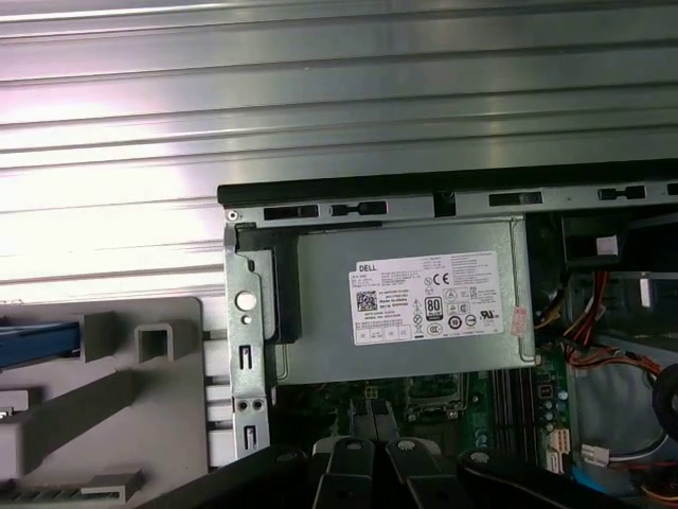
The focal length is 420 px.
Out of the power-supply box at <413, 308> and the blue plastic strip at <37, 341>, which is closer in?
The power-supply box is nearer the lens.
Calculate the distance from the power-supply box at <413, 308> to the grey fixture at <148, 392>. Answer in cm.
Roughly 26.8 cm in a straight line.
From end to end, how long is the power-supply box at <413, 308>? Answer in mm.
around 118 mm
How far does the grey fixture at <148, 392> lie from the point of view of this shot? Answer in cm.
About 36.3 cm from the camera.
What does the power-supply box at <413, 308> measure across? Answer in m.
About 0.079 m.
